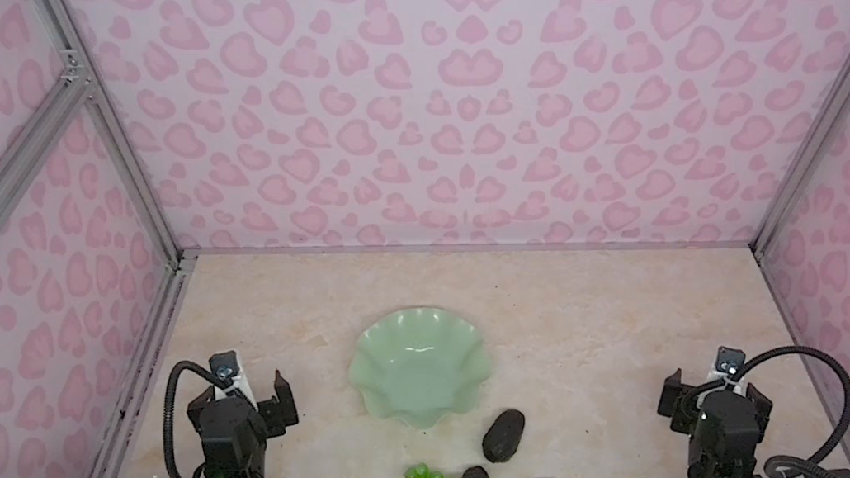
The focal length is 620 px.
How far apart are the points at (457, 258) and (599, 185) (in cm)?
30.3
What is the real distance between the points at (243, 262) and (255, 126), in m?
0.29
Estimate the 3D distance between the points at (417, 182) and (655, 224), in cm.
48.2
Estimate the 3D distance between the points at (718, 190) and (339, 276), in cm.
74.0
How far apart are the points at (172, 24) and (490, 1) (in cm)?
47.5
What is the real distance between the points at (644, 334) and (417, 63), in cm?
60.4
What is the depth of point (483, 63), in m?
0.98
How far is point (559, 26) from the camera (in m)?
0.94
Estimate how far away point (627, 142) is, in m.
1.09
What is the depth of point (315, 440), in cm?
97.5
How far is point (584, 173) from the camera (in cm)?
114.1
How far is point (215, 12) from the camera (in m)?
0.91
